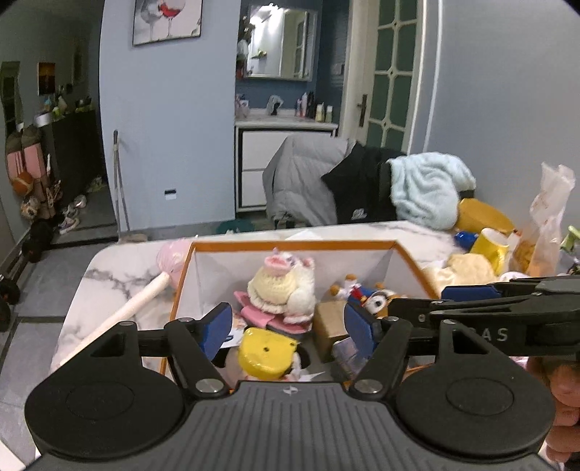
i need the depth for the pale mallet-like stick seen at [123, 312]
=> 32.5 cm
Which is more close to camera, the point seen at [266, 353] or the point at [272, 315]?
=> The point seen at [266, 353]
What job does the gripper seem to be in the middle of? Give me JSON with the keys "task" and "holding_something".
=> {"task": "It seems to be reaching toward a box of toys and other items, perhaps to pick things out or put them in.", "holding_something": false}
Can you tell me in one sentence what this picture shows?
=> A black gripper reaches toward an open cardboard box of soft toys and other items on a white table, with clothes draped behind it and a doorway and a sink area in the background.
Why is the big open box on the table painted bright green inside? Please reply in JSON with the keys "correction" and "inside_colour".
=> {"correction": "The inside of the box isn't bright green; it looks pale grey or white, with brown cardboard edges.", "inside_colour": "pale grey or white"}
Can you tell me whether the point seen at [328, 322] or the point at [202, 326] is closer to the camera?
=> The point at [202, 326]
